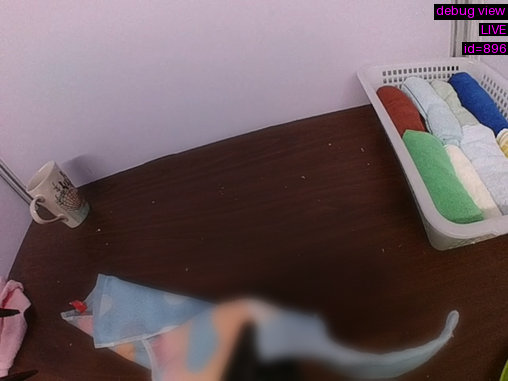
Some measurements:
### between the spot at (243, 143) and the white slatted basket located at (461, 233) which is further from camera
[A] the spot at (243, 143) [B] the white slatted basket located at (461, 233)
A

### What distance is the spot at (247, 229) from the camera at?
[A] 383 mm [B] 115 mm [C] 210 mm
A

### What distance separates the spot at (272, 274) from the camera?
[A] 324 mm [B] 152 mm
A

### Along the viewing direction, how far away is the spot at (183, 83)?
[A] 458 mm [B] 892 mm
A

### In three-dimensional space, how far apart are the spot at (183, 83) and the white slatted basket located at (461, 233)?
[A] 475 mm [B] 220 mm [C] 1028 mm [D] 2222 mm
A

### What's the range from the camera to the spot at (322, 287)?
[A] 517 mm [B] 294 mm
B

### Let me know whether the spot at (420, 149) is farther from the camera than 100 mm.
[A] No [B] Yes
B

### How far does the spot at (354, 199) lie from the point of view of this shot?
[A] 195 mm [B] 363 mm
B

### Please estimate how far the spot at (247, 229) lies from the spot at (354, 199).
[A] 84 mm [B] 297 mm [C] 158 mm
C

